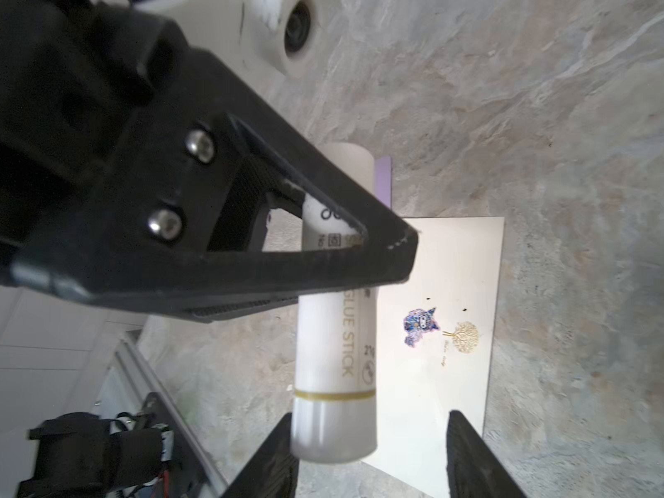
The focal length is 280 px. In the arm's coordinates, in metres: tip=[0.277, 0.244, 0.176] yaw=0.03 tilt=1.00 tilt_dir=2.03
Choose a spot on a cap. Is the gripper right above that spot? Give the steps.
Cap: at (335, 427)
Where the gripper would land: (364, 428)
Gap right in the image ≈ 0.004 m
Gap up in the image ≈ 0.002 m
Image right, in the arm's axes = (cos(yaw), sin(yaw)) = (cos(0.03), sin(0.03)) = (1.000, 0.030)
Image up, in the arm's axes = (-sin(yaw), cos(yaw)) = (-0.030, 1.000)
Move = gap right × image right + gap up × image up = 0.004 × (1.000, 0.030) + 0.002 × (-0.030, 1.000) = (0.004, 0.002) m
Target = tip + move = (0.277, 0.244) + (0.004, 0.002) = (0.281, 0.246) m
Length of the move = √(0.004² + 0.002²) = 0.004 m
Lined up (within 0.02 m)? 0.004 < 0.02, so yes
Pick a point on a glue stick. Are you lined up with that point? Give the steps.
Glue stick: at (336, 354)
Where the gripper would land: (364, 428)
Gap right in the image ≈ 0.007 m (measured in the arm's xy plane; from this camera angle, the point appears left of the landing spot)
Gap up in the image ≈ 0.019 m
Image right, in the arm's axes = (cos(yaw), sin(yaw)) = (cos(0.03), sin(0.03)) = (1.000, 0.030)
Image up, in the arm's axes = (-sin(yaw), cos(yaw)) = (-0.030, 1.000)
Move = gap right × image right + gap up × image up = 0.007 × (1.000, 0.030) + 0.019 × (-0.030, 1.000) = (0.006, 0.019) m
Target = tip + move = (0.277, 0.244) + (0.006, 0.019) = (0.283, 0.263) m
Length of the move = √(0.006² + 0.019²) = 0.01992 m
Lined up (within 0.02 m)? 0.01992 < 0.02, so yes
